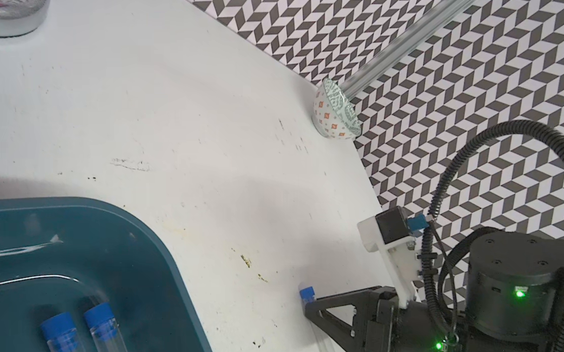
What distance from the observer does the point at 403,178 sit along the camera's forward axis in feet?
2.675

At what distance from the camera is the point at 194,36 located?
1.634 feet

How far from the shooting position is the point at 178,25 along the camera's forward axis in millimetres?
478

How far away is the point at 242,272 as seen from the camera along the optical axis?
335 mm

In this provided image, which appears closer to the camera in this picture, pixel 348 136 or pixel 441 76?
pixel 348 136

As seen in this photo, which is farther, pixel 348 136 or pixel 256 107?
pixel 348 136

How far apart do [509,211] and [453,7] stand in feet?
1.355

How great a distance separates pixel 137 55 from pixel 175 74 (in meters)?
0.052

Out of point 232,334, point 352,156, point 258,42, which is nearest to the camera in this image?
point 232,334

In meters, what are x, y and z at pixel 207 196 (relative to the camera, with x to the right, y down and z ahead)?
(-0.080, 0.022, 0.350)

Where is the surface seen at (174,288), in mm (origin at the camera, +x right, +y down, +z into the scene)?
(-67, 66, 196)

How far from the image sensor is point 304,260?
436mm

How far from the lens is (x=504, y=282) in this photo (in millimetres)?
261

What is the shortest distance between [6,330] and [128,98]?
0.742 feet

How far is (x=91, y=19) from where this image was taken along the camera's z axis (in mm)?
346

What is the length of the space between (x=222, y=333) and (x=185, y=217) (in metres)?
0.105

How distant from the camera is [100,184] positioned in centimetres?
25.7

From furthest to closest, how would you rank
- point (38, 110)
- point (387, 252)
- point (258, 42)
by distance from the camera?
point (258, 42) > point (387, 252) > point (38, 110)

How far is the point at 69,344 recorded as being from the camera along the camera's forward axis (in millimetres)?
178

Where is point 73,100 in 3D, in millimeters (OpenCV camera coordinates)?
(-179, -60, 277)

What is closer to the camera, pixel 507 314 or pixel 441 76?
pixel 507 314

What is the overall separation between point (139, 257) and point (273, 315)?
0.182 metres

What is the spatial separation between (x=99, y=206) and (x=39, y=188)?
7.5cm
